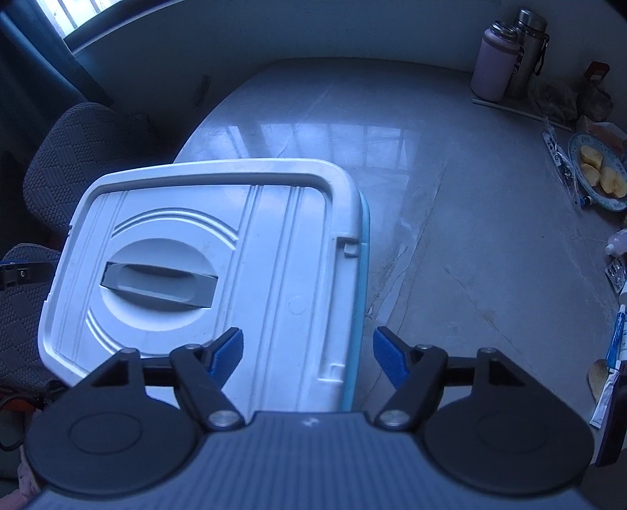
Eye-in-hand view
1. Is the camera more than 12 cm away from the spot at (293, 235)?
yes
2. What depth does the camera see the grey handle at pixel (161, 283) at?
Approximately 20.7 cm.
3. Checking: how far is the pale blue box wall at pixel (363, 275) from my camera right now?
The camera is 20.0 cm from the pale blue box wall at pixel (363, 275).
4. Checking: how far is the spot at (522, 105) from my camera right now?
It's 48.3 cm away.
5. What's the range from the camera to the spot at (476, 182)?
About 41.9 cm.
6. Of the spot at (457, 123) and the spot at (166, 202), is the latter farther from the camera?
no
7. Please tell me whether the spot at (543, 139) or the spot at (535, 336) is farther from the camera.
The spot at (543, 139) sits farther back.
